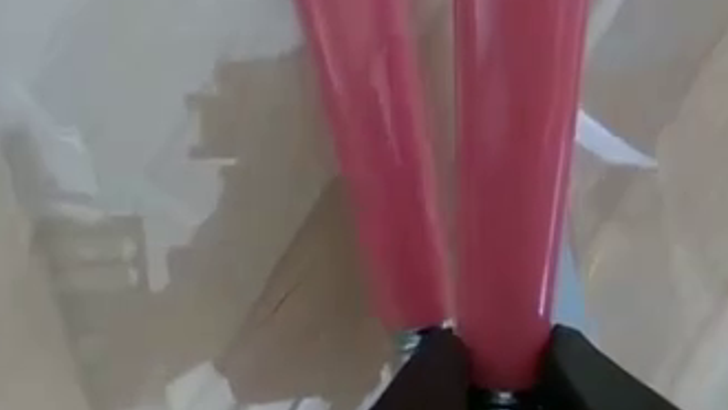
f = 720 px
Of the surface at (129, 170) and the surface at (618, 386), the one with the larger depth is the surface at (129, 170).
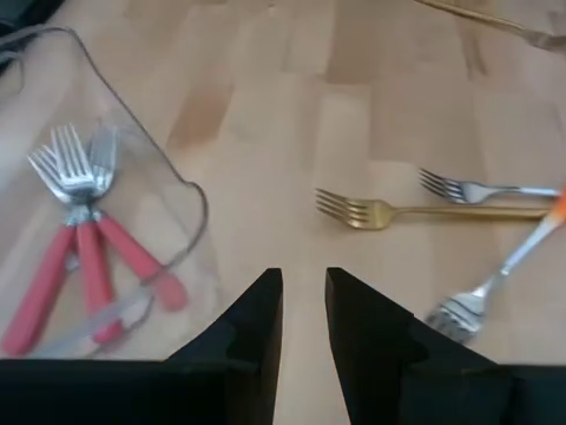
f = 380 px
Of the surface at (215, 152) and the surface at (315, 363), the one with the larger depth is the surface at (215, 152).
